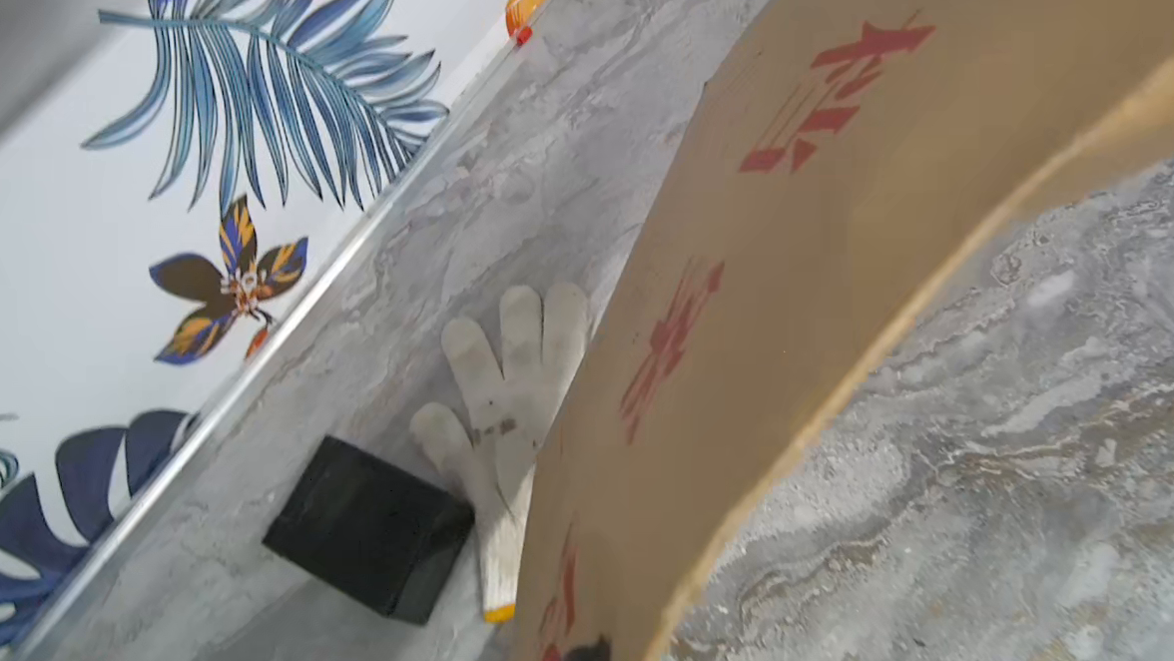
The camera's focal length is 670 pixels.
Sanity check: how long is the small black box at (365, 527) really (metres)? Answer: around 0.110m
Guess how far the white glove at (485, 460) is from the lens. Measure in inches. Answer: The white glove at (485, 460) sits about 17.1in away.
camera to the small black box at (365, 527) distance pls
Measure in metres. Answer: The small black box at (365, 527) sits about 0.391m away.
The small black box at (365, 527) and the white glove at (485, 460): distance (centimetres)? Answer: 8.0cm
